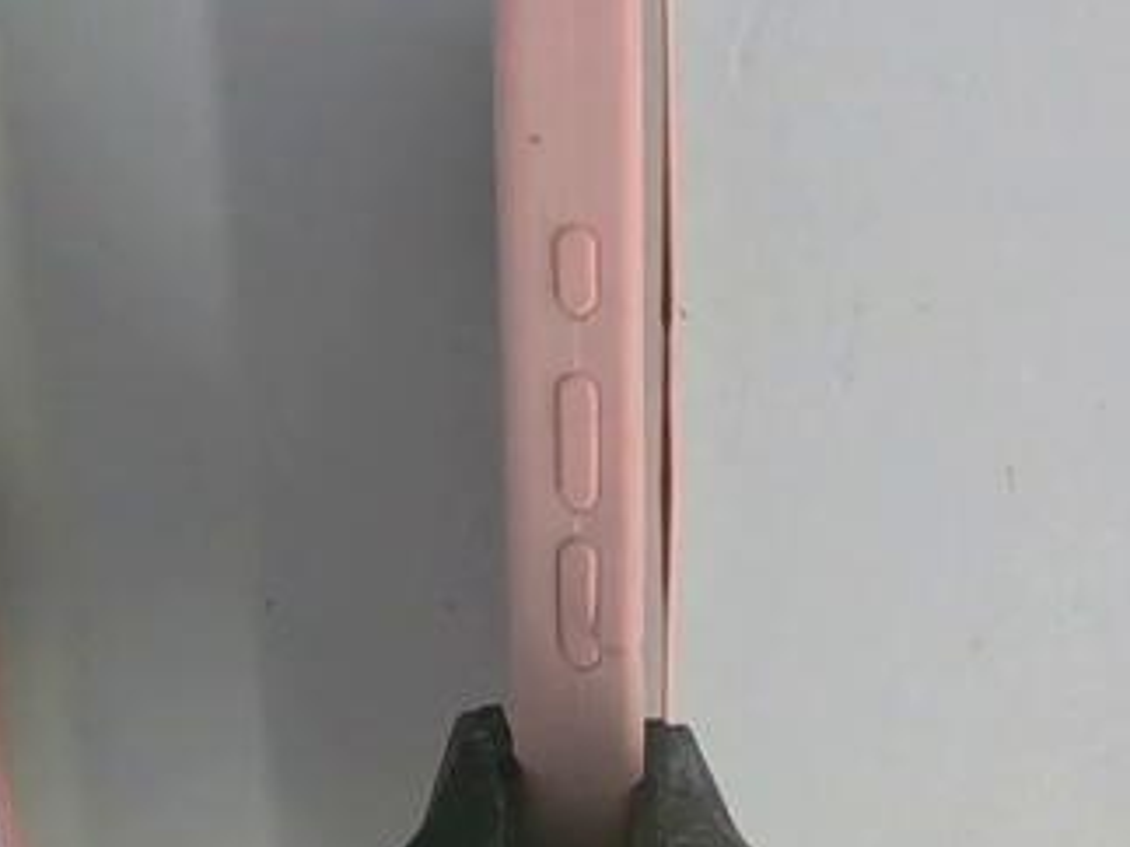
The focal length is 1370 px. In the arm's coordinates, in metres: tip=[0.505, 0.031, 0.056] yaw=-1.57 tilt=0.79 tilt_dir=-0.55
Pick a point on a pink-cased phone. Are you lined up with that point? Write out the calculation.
Pink-cased phone: at (582, 110)
Where the gripper would land if lowered vertically: (462, 635)
Gap right in the picture ~ -0.016 m (as if seen from straight overhead; perspective puts the point's pixel right of the landing spot)
Gap up in the picture ~ 0.061 m
Picture right, in the arm's axes = (cos(yaw), sin(yaw)) = (cos(-1.57), sin(-1.57)) = (0.001, -1.000)
Picture up, in the arm's axes = (-sin(yaw), cos(yaw)) = (1.000, 0.001)
Move = gap right * picture right + gap up * picture up = -0.016 * (0.001, -1.000) + 0.061 * (1.000, 0.001) = (0.061, 0.016) m
New position = tip + move = (0.505, 0.031) + (0.061, 0.016) = (0.566, 0.047) m
Length of the move = sqrt(0.061**2 + 0.016**2) = 0.063 m
Lined up (within 0.02 m)? 0.063 >= 0.02, so no
